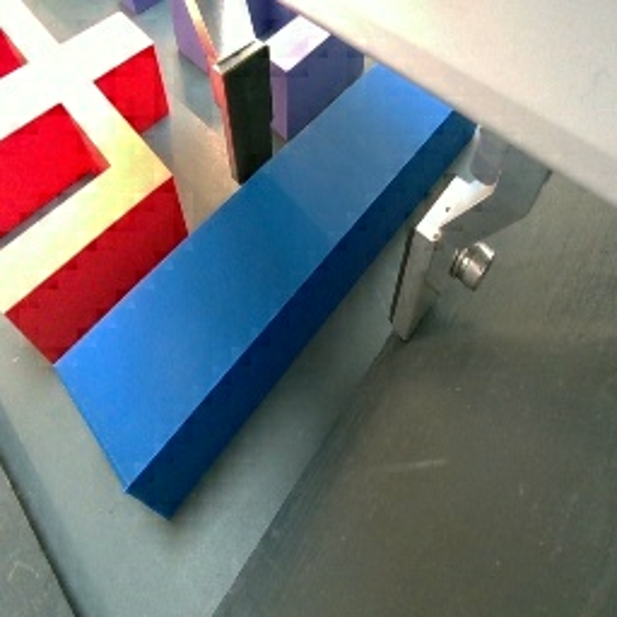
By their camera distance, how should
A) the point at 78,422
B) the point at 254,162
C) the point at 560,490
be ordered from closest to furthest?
the point at 560,490
the point at 78,422
the point at 254,162

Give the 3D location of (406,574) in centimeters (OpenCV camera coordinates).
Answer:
(2.2, 4.3, 8.0)

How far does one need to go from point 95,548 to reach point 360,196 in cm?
12.5

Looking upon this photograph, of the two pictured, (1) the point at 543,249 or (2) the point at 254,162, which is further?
(2) the point at 254,162

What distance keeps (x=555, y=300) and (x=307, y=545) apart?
3.33 inches

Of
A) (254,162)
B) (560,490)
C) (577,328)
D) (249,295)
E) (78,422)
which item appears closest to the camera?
(560,490)

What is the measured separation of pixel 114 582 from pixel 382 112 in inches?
6.21

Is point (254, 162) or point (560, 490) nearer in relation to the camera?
point (560, 490)

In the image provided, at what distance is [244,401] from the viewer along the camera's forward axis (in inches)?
4.98

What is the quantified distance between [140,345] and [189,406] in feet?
0.069

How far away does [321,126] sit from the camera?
0.482ft

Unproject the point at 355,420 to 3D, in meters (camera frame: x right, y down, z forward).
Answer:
(0.018, 0.028, 0.123)

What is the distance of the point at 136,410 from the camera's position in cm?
10.2

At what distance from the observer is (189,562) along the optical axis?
120 millimetres

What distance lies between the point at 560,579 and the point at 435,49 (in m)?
0.070

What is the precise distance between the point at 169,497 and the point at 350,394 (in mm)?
68

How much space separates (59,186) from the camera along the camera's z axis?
7.05 inches

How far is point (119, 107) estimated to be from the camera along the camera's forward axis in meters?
0.183

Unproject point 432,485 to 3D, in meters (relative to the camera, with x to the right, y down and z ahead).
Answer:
(0.031, 0.032, 0.089)

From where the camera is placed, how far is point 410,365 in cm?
12.4

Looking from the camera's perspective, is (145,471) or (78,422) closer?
(145,471)

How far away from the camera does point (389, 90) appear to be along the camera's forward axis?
0.157m

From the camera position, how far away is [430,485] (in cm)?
9.0
